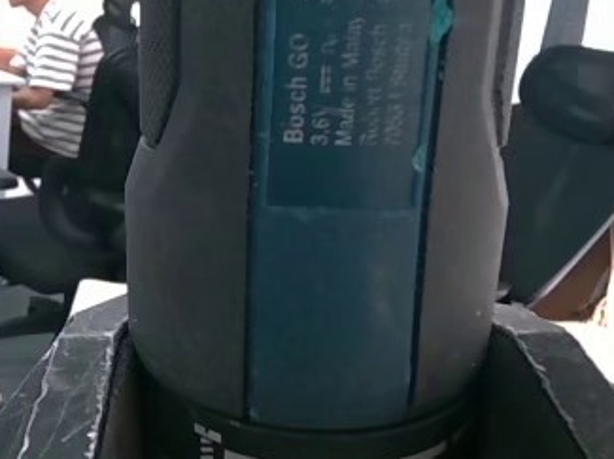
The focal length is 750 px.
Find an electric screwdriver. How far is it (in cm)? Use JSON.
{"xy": [331, 27], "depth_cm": 6.0}
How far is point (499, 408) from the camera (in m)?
0.076
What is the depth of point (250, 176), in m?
0.063
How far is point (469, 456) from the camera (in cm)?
8.2
